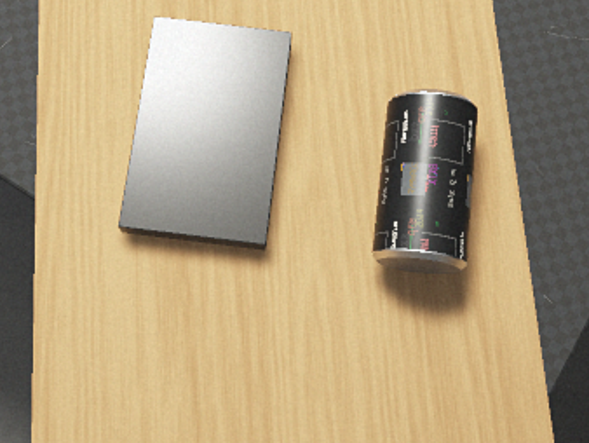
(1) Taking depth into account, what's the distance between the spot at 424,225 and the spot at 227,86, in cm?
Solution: 18.3 centimetres
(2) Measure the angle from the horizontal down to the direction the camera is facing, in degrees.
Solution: 78°
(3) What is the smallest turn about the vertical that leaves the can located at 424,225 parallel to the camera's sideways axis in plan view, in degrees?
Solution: 83°
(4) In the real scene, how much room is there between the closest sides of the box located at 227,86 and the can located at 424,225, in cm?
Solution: 7.6 centimetres
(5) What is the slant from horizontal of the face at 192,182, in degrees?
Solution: 0°
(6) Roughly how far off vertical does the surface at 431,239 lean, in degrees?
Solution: 86°
